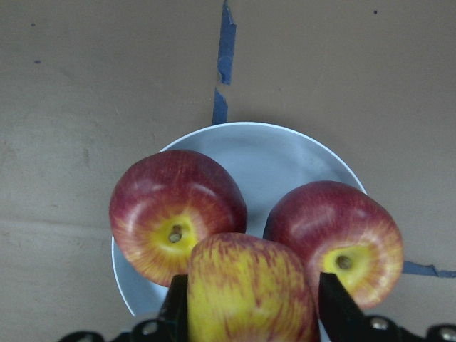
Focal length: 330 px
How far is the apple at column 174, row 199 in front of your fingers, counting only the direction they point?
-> 1.0 cm.
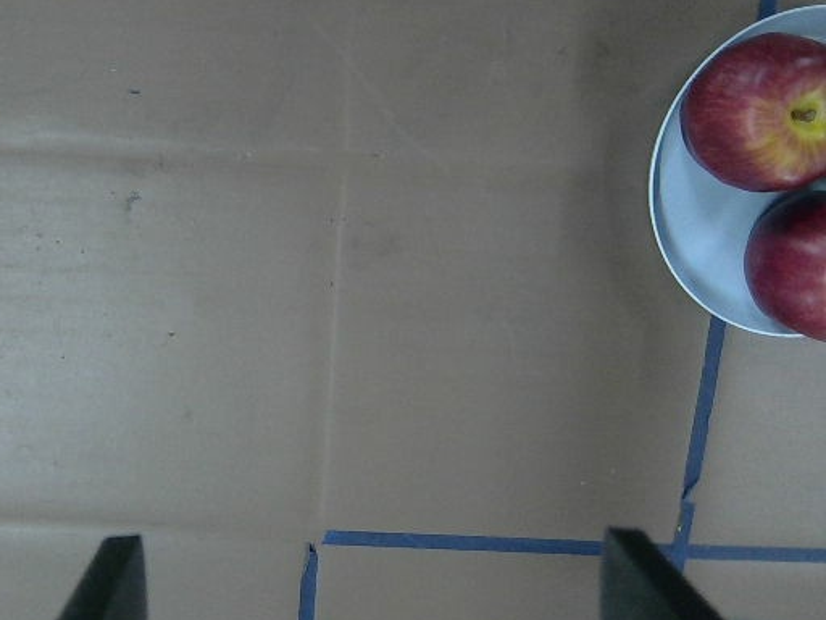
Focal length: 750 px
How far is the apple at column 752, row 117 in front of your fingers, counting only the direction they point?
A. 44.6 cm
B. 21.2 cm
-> B.
